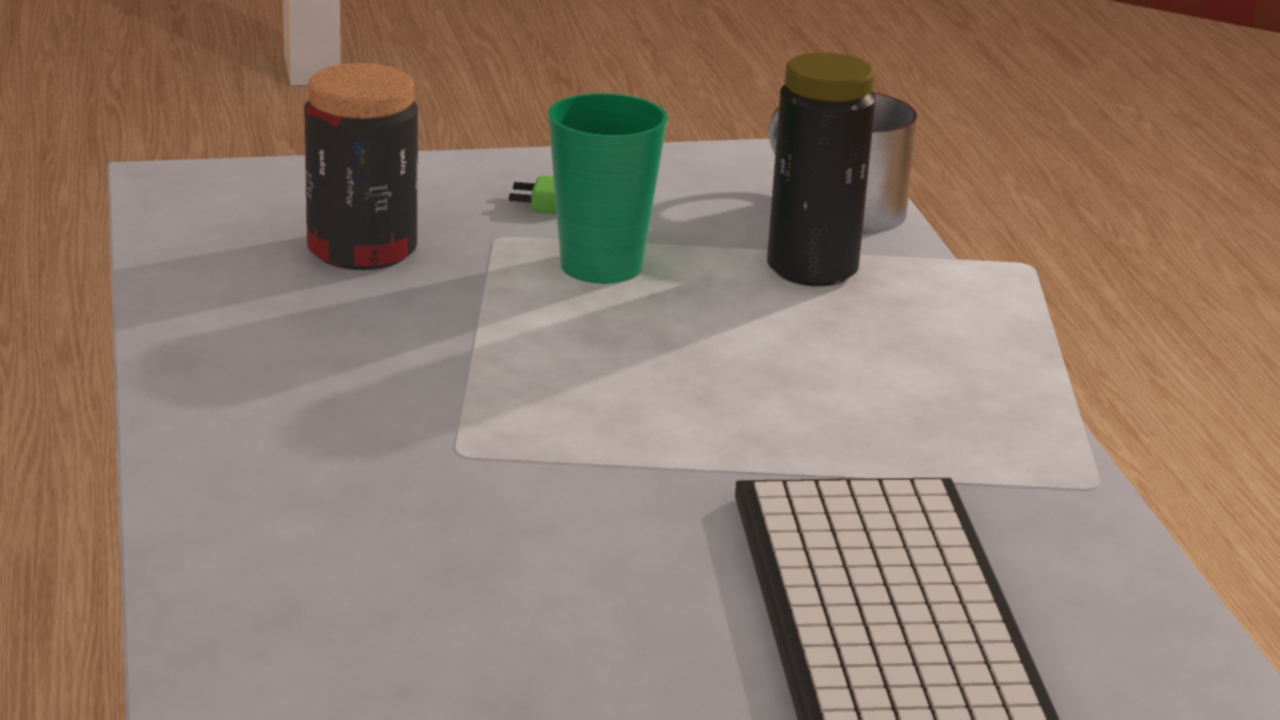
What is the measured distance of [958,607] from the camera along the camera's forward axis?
126.8 cm

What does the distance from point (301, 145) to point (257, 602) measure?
2498 mm

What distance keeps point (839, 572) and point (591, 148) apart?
0.418 meters

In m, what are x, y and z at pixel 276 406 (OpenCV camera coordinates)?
(-0.226, 0.029, 1.467)

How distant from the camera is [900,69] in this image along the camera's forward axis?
4.144m

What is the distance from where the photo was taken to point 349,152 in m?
1.603

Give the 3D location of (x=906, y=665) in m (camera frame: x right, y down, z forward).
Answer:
(0.138, 0.158, 1.219)

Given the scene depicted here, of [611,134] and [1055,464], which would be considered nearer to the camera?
[1055,464]

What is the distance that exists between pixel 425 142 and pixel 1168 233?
1160mm

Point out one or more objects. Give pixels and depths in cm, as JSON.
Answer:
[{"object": "cup", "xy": [604, 182], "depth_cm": 160.2}]

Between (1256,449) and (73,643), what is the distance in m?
1.464

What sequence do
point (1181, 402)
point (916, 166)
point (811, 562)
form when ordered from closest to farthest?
point (811, 562)
point (1181, 402)
point (916, 166)

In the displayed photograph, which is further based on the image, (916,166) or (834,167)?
(916,166)

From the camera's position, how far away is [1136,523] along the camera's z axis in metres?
1.389

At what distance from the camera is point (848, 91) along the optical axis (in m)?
1.591

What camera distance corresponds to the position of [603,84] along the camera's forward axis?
4008mm

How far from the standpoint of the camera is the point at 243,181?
1.779 m

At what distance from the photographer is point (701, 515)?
1374mm
